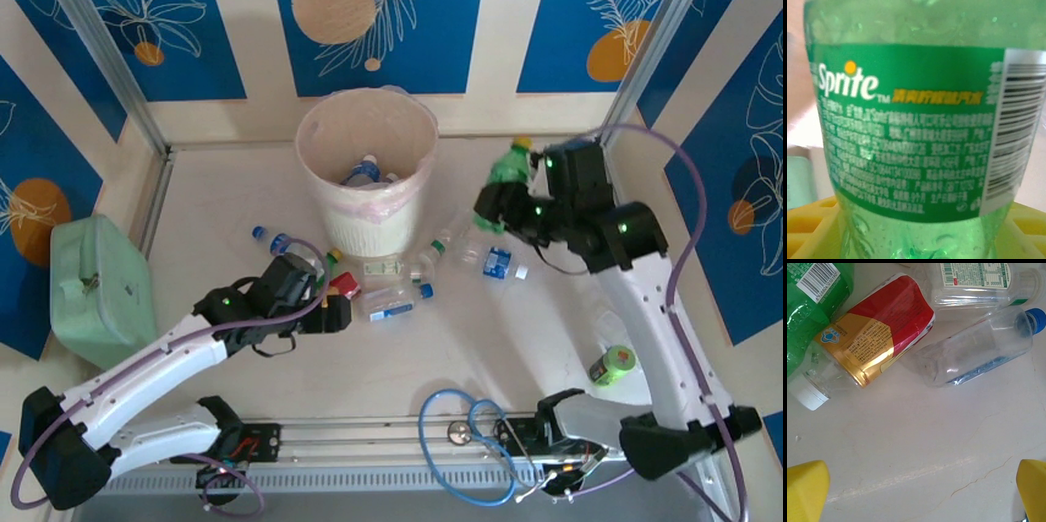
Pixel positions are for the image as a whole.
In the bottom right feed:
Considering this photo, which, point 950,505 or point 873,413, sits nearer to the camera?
point 873,413

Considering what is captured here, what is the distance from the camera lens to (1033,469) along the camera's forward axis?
8.1cm

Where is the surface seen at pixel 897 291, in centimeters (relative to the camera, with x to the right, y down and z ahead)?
(-1.5, -8.0, 16.6)

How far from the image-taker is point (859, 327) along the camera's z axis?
0.160m

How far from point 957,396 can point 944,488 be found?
10.6 centimetres

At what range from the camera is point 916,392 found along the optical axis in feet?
0.767

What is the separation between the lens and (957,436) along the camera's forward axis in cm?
24.8

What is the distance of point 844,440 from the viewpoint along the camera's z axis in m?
0.209

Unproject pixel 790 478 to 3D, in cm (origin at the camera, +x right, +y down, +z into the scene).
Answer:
(-4.4, 3.0, 7.4)

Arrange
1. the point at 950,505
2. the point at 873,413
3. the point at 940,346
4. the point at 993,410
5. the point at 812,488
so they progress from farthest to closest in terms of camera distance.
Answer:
the point at 993,410
the point at 950,505
the point at 873,413
the point at 940,346
the point at 812,488

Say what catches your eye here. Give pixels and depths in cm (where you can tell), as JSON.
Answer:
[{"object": "red-labelled bottle", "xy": [875, 333], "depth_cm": 16.2}, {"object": "clear blue-capped bottle", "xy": [978, 344]}]

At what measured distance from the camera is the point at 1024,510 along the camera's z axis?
0.911 ft

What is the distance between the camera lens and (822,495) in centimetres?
9.1

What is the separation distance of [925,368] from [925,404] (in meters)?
0.044

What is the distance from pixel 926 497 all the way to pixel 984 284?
0.227 m

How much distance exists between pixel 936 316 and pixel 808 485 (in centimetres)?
17.6

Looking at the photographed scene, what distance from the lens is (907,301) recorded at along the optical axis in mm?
168

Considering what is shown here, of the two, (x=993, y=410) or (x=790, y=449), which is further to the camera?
(x=993, y=410)
